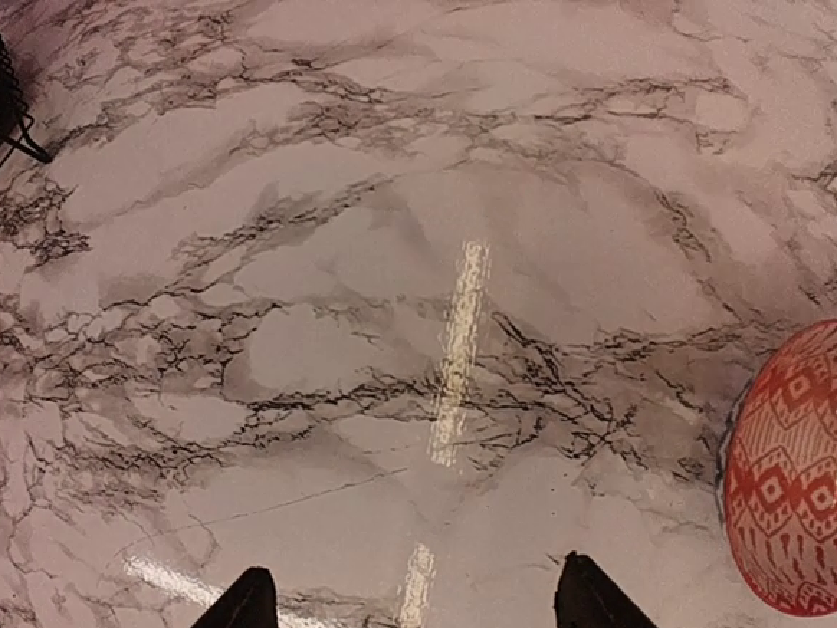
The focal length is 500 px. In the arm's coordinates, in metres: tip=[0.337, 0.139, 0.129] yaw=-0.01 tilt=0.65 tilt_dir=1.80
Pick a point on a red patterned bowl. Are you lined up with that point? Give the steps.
Red patterned bowl: pixel (803, 449)
Going straight down, the gripper lands at: (456, 504)
Error right in the image ≈ 0.108 m
Error up in the image ≈ 0.022 m
Image right, in the arm's axes = (cos(yaw), sin(yaw)) = (cos(-0.01), sin(-0.01)) = (1.000, -0.010)
Image up, in the arm's axes = (-sin(yaw), cos(yaw)) = (0.010, 1.000)
Move = error right × image right + error up × image up = 0.108 × (1.000, -0.010) + 0.022 × (0.010, 1.000) = (0.108, 0.021) m
Goal = tip + move = (0.337, 0.139) + (0.108, 0.021) = (0.445, 0.160) m
Length of the move = √(0.108² + 0.021²) = 0.110 m
Lined up (within 0.02 m)? 0.110 ≥ 0.02, so no
